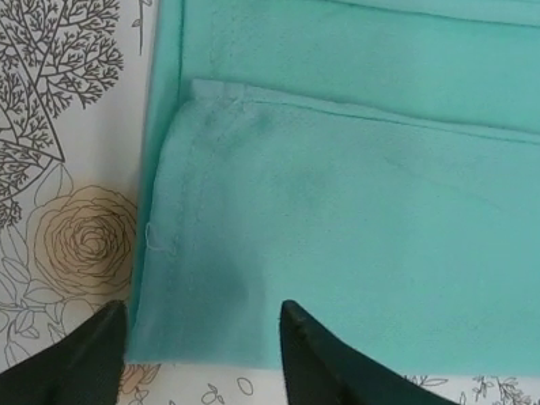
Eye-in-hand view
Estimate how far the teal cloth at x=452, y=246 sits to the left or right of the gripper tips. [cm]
Right 9.0 centimeters.
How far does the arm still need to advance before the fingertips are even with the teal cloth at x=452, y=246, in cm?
Roughly 4.2 centimeters.
